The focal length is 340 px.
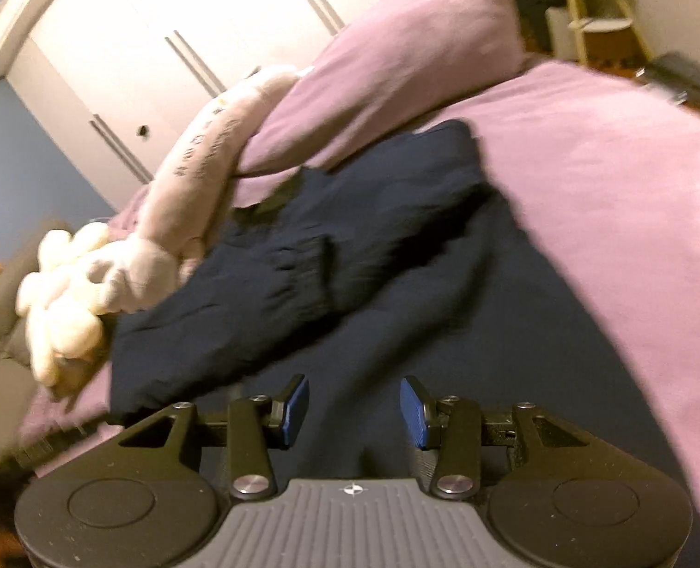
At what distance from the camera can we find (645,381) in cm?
12.7

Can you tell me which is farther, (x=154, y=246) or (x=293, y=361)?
(x=154, y=246)

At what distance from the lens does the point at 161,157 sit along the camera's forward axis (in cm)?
204.9

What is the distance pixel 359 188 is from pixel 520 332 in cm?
27.0

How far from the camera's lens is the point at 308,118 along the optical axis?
535 millimetres

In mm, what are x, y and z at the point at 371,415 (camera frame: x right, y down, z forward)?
(12, 75, 188)

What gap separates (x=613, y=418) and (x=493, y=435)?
3.45 inches

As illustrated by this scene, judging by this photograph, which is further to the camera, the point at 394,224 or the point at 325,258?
the point at 325,258

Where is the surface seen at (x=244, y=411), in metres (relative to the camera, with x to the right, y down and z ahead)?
(-0.029, 0.034, 0.087)

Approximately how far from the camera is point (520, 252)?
0.673 ft

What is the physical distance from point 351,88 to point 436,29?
17.1 cm

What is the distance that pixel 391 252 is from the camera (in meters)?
0.269

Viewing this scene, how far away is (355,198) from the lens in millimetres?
381

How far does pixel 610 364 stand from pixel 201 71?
230.0cm

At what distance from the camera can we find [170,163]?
0.599 m

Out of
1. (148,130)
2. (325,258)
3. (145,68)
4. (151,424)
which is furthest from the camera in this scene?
(148,130)

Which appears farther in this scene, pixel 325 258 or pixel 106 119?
pixel 106 119

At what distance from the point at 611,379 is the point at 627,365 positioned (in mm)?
17

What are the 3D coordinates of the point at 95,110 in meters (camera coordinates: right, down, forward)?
(-1.792, -1.253, 1.731)

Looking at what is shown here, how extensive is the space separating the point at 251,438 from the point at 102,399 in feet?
2.473

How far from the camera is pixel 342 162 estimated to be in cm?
56.9

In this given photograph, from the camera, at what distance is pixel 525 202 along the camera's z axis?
0.887ft

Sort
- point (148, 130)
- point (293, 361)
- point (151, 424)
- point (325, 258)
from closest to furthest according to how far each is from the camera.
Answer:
1. point (151, 424)
2. point (293, 361)
3. point (325, 258)
4. point (148, 130)
